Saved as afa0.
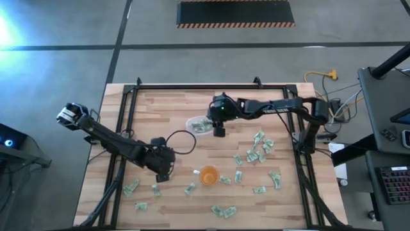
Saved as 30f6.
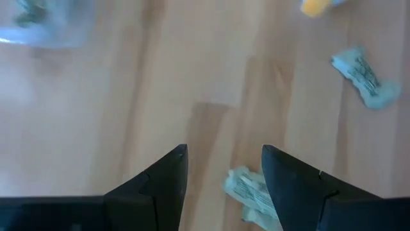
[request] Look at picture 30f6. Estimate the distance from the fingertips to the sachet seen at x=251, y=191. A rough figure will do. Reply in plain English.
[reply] Distance is 9 centimetres.
